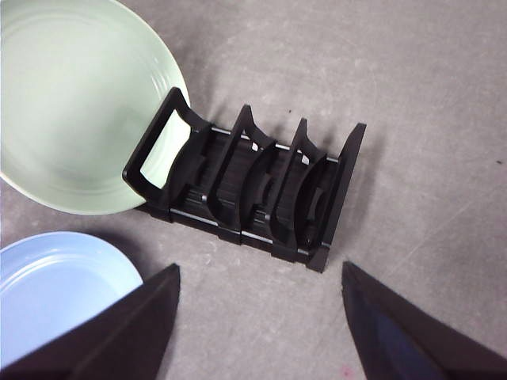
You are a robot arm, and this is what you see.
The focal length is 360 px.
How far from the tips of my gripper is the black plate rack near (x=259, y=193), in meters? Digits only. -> 0.234
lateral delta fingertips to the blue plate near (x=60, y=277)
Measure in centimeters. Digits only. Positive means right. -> -19.1
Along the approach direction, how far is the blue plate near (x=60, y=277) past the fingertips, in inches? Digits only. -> 7.3
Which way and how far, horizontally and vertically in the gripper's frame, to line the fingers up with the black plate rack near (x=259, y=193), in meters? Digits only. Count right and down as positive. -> (-0.001, 0.061)
